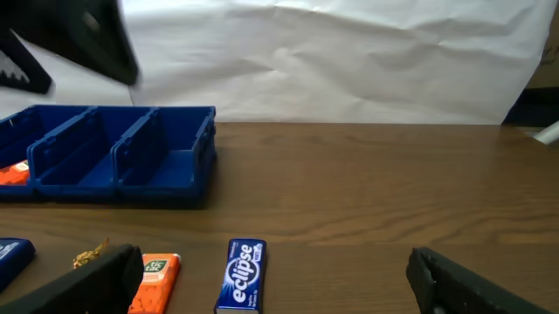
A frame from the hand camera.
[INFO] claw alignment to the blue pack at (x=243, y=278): Left 3.3 cm, then down 13.8 cm.
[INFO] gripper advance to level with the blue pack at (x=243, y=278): 9.8 cm.
